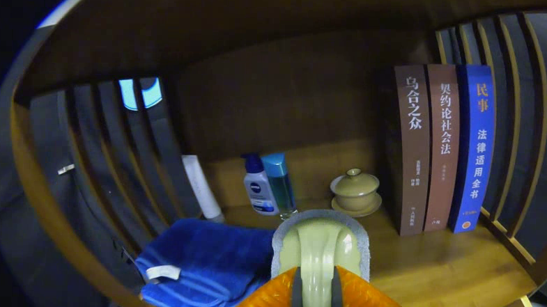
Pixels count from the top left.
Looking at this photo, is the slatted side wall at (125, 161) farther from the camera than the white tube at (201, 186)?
No
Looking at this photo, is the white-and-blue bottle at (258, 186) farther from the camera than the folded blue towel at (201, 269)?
Yes
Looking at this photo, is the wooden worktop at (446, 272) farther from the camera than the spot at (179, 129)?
No
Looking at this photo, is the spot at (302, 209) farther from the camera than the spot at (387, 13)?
Yes
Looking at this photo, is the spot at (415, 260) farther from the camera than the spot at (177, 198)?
No
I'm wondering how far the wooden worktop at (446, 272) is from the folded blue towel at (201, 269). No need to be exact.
Roughly 0.30 m
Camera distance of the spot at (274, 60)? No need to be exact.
Roughly 0.38 m
